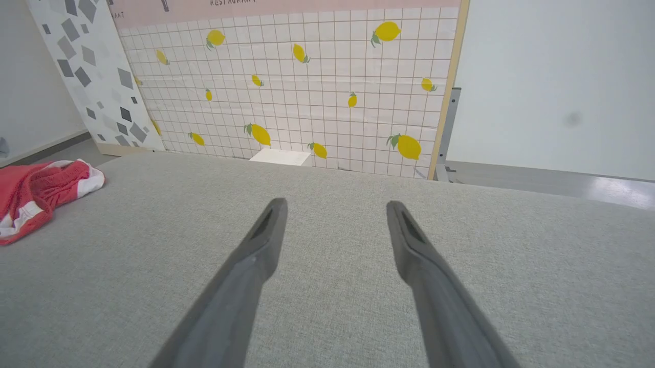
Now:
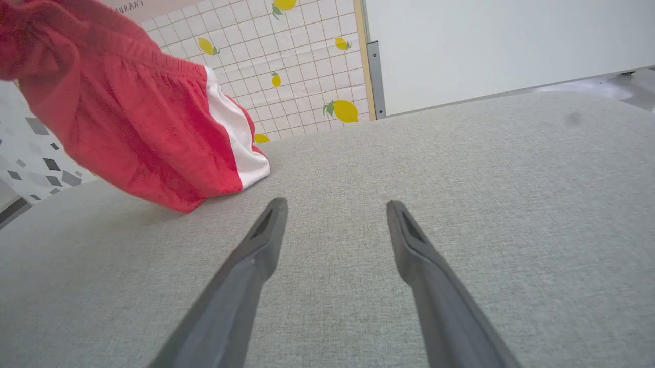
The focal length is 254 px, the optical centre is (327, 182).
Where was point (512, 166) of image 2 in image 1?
[604, 299]
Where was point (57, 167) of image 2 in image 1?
[129, 118]
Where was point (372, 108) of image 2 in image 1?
[436, 151]
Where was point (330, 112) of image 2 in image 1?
[393, 144]
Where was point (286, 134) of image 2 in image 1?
[344, 151]
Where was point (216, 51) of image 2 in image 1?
[306, 60]
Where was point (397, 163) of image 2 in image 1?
[484, 252]
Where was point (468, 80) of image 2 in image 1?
[542, 151]
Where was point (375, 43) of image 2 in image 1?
[458, 90]
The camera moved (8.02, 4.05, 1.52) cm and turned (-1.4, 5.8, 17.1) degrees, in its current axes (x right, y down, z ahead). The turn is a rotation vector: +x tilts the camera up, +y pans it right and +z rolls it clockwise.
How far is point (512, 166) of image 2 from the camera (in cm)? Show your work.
In image 1: (604, 299)
Lens distortion: too large to triangulate
Estimated depth ≈ 23.3 cm
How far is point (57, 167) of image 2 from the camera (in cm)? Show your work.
In image 1: (129, 118)
Lens distortion: too large to triangulate
Estimated depth ≈ 108.5 cm
